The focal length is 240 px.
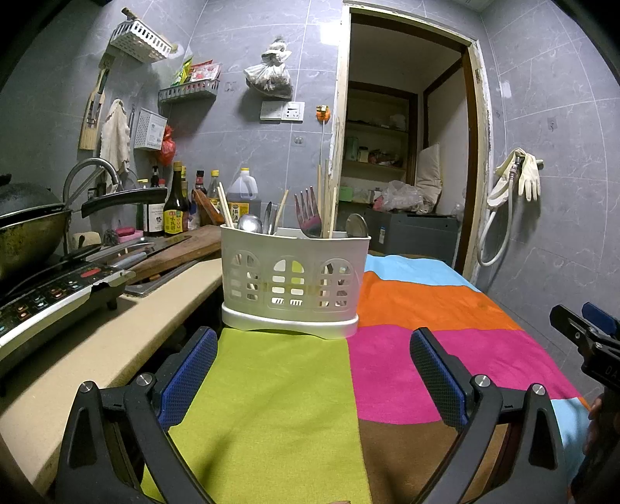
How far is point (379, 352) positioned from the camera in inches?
10.25

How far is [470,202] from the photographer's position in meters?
0.955

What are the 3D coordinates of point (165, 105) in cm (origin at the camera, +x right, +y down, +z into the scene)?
(-64.6, -69.1, 73.2)

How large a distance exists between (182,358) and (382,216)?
4.699 feet

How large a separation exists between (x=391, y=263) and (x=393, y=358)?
14.70 inches

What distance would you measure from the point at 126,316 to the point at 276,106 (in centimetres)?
88.2

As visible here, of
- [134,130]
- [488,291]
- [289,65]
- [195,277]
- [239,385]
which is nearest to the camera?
[239,385]

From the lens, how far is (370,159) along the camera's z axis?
204.2 centimetres

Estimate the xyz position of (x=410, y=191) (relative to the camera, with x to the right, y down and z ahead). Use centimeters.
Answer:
(62.2, -44.1, 135.6)

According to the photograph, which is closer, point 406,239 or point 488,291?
point 488,291

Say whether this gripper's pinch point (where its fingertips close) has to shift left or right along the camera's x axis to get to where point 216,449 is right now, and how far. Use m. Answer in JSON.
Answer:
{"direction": "left", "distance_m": 0.066}

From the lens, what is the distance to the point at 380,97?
185.8cm

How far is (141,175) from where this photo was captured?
0.722m

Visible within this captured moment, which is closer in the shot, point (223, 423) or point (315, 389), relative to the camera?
point (223, 423)

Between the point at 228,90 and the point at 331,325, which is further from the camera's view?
the point at 228,90

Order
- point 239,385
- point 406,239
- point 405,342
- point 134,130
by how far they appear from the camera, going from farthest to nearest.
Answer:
point 406,239 → point 134,130 → point 405,342 → point 239,385

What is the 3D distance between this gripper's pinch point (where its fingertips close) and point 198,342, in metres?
0.063

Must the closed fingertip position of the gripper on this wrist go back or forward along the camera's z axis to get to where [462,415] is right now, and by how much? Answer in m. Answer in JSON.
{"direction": "back", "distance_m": 0.077}

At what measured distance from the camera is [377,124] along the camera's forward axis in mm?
1924

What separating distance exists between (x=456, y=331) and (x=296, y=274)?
258 millimetres

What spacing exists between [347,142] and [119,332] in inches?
87.88

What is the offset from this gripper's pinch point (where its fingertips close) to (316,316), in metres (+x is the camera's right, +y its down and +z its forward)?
(0.006, 0.032, 0.154)

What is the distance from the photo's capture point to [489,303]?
400 mm

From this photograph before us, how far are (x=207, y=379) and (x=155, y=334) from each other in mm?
103

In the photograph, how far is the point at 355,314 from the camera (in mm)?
306

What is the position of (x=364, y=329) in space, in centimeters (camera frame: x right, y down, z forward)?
(7.3, 9.3, 31.5)

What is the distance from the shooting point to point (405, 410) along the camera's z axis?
17.2 centimetres
